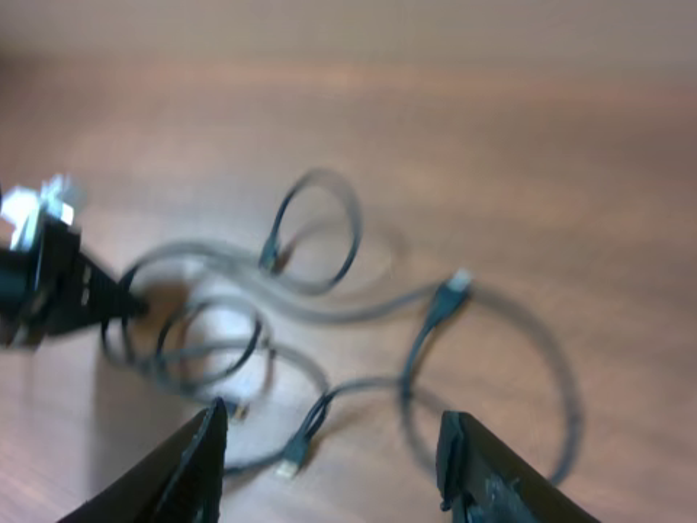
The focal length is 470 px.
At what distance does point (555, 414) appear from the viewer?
1.051 feet

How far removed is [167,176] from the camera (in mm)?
522

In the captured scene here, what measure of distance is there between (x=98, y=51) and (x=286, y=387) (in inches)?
24.18

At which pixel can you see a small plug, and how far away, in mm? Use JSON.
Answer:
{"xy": [294, 468], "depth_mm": 340}

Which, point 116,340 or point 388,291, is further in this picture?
point 116,340

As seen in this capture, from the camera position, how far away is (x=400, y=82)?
511mm

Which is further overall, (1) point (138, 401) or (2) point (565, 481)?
(1) point (138, 401)

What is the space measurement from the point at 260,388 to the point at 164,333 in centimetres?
11.1

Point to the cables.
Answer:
(355, 315)

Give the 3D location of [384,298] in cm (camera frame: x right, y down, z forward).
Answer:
(2.9, 3.1, 39.0)

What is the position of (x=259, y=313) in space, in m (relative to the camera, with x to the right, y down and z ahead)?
(-0.078, 0.045, 0.410)

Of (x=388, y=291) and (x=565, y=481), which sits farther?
(x=388, y=291)

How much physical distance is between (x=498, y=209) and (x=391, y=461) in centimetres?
22.2

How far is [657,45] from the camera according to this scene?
426 millimetres

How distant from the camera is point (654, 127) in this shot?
0.41 m

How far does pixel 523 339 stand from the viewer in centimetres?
34.9

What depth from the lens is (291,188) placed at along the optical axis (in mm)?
471

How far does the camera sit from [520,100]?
1.508ft

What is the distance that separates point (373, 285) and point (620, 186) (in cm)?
21.9
